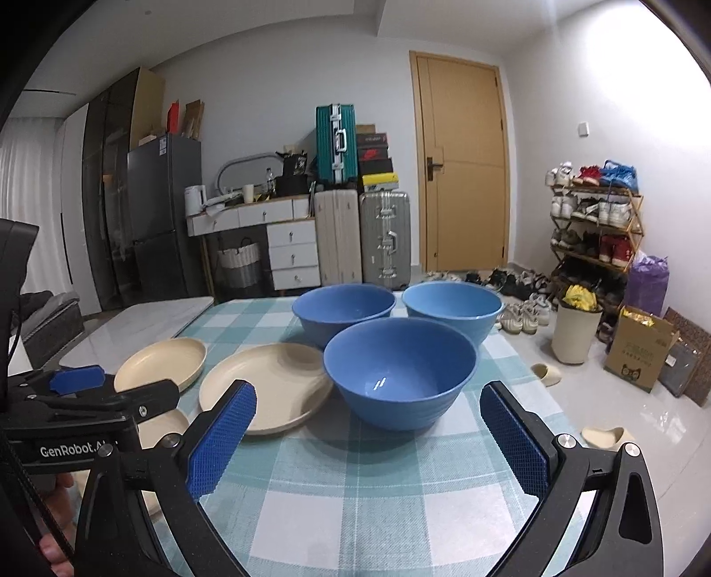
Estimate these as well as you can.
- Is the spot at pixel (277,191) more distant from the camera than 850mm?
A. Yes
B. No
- A
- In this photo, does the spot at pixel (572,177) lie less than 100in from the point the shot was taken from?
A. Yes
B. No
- A
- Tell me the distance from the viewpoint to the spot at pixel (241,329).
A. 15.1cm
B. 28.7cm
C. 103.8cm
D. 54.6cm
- D
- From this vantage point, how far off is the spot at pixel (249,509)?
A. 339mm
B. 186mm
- B
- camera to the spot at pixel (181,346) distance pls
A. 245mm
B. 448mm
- B
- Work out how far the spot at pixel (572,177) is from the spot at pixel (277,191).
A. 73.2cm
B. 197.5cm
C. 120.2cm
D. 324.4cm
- B
